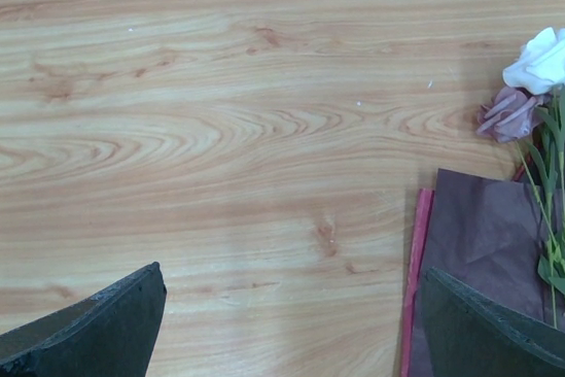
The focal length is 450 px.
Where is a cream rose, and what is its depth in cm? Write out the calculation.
Location: (543, 69)
Opposite edges: (526, 44), (560, 84)
Span in the image = √((560 − 526)² + (84 − 44)²) = 52 px
True span ≈ 3.7 cm
Distance = focal length × true span / span in the image = 450 × 3.7 / 52 = 32.0 cm
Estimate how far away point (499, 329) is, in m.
0.094
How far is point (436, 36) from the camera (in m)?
0.387
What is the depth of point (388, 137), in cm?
37.1
